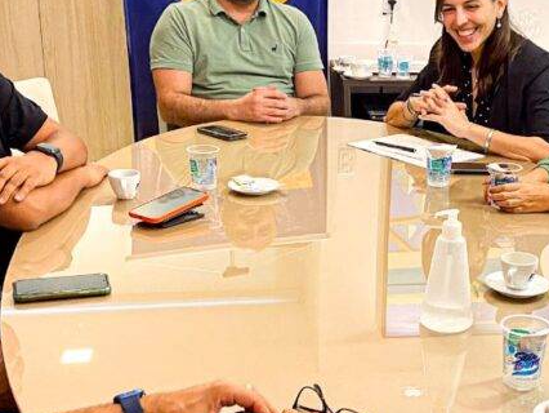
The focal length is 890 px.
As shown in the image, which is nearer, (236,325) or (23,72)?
(236,325)

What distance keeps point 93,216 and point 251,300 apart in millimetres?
724

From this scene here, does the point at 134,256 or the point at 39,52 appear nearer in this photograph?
the point at 134,256

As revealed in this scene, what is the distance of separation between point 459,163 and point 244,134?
2.49ft

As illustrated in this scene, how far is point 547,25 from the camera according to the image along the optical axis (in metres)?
4.68

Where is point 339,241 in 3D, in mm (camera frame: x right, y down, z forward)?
(149, 81, 2040)

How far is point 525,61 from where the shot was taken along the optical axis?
2993mm

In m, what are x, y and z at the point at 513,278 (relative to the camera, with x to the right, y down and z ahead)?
(0.47, 0.14, 1.73)

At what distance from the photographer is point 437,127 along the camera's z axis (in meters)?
3.18

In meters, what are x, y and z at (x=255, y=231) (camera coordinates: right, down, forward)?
(-0.04, 0.06, 2.14)

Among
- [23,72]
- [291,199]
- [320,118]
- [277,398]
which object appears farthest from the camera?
[23,72]

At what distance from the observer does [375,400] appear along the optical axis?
1.34 metres

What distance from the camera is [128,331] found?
1633mm

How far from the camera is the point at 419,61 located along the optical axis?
4.60 m

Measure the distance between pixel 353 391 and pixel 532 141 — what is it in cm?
166

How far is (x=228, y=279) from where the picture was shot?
1854mm

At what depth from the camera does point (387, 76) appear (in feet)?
14.0

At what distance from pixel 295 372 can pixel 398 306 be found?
33cm

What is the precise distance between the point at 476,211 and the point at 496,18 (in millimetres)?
1055

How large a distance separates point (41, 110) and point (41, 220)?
0.75 m

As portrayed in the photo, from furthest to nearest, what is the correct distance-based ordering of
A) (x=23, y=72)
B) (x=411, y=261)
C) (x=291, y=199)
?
(x=23, y=72) > (x=291, y=199) > (x=411, y=261)

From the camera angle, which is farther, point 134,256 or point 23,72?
point 23,72

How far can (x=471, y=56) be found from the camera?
10.5 feet
